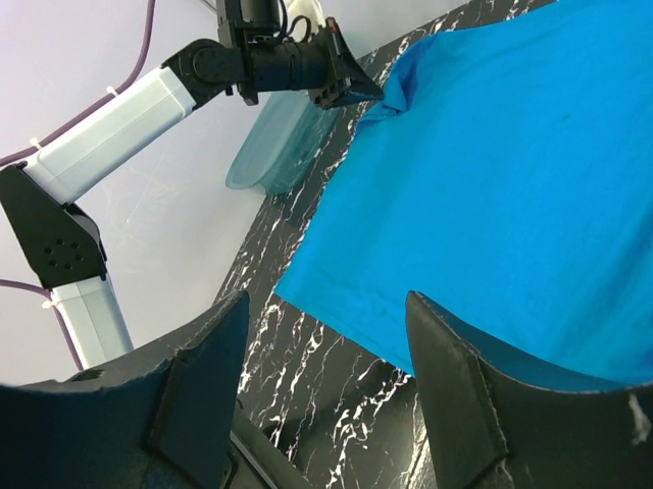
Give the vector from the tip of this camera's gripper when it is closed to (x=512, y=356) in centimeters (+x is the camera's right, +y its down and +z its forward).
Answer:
(4.1, 0.4, -6.4)

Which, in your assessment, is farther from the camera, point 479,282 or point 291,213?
point 291,213

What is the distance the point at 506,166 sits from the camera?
0.408 metres

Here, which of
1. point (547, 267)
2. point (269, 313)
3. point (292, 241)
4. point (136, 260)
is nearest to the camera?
point (547, 267)

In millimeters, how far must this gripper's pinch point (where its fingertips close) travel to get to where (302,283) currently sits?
450

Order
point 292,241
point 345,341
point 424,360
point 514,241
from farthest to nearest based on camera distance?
point 292,241, point 345,341, point 514,241, point 424,360

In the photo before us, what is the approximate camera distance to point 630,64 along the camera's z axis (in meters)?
0.355

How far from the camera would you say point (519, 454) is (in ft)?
0.203

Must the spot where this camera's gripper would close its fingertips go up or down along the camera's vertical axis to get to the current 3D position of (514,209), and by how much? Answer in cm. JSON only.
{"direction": "up", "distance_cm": 5.7}

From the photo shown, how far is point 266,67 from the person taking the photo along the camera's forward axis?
0.471 m

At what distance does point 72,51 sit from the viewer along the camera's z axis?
71.2cm

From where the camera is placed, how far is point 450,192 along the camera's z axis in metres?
0.452

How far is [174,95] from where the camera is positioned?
0.428 metres

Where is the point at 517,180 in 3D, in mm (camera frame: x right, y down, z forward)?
(184, -67, 390)

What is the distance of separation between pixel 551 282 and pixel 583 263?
0.027m

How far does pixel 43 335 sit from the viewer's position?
722 mm

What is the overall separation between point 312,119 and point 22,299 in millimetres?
631

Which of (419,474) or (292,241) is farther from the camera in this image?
(292,241)

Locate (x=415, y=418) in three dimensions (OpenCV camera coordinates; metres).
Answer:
(0.077, 0.153, 0.358)

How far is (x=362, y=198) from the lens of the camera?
22.93 inches

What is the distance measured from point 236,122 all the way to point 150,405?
900 mm

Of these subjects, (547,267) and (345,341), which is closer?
(547,267)

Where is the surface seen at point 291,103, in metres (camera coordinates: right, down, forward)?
(-0.085, -0.315, 0.862)

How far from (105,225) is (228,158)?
0.287 meters

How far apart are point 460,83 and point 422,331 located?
1.647 ft

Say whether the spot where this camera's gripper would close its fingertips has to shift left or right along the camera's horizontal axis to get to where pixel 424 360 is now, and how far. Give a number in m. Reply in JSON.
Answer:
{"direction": "right", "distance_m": 0.030}

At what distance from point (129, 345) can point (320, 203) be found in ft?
1.145
